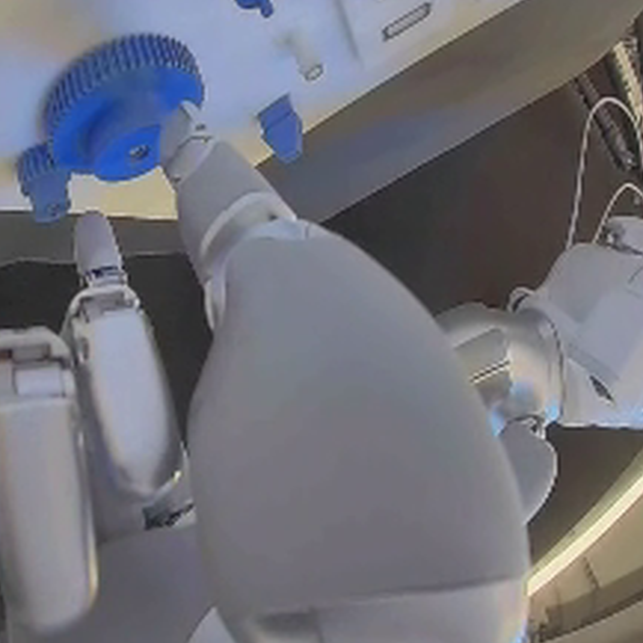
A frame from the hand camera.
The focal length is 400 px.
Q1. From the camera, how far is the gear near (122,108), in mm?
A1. The camera is 112 millimeters from the gear near (122,108).

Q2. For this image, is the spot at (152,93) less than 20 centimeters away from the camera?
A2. Yes

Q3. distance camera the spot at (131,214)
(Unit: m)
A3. The camera is 0.244 meters from the spot at (131,214).

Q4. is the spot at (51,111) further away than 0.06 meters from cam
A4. Yes

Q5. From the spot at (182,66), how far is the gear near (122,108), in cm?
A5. I'd say 2.4 centimeters.

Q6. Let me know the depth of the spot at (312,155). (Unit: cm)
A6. 32.2 centimeters, roughly.

